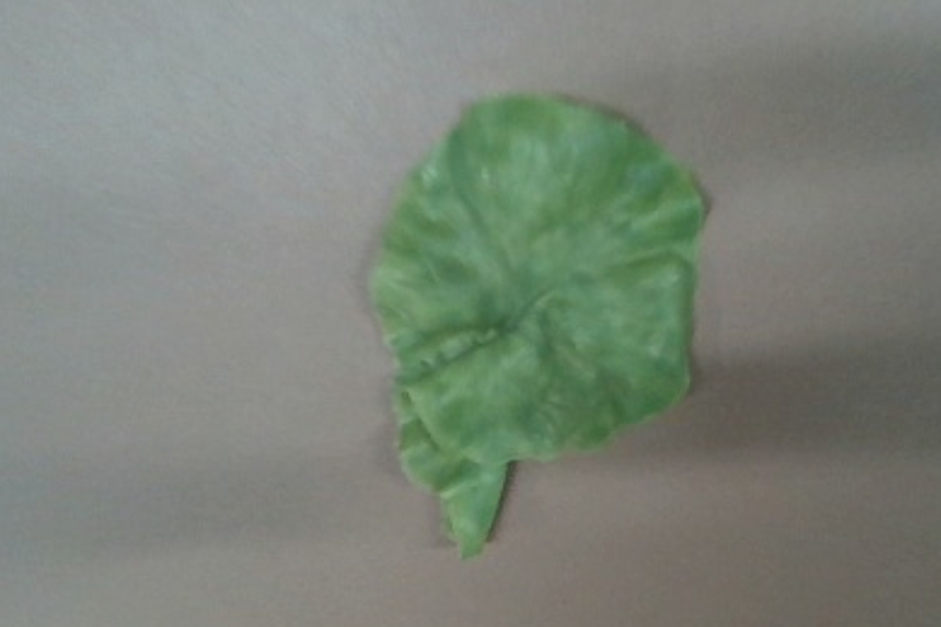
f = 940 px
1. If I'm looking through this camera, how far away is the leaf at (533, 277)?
About 29.5 centimeters.
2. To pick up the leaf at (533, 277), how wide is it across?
About 11.5 centimeters.
